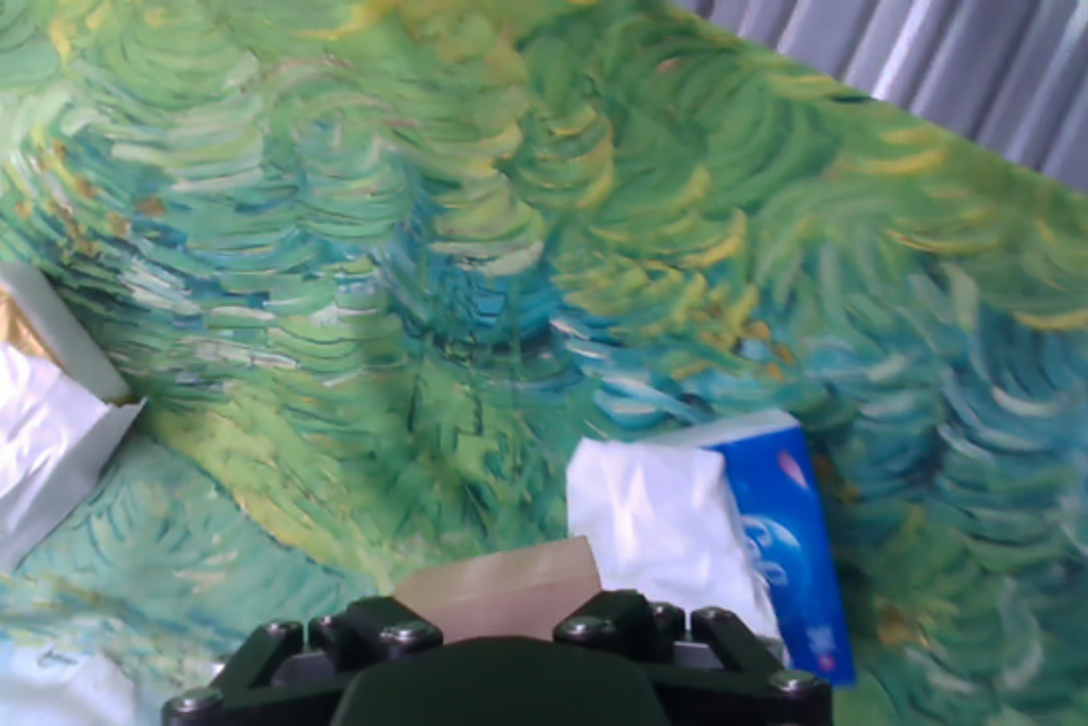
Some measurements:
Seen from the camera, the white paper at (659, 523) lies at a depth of 47.0 cm.
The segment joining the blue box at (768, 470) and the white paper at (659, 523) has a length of 6.3 cm.
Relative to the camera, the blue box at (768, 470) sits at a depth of 47.1 cm.
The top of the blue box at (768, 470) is 3.7 cm above the table.
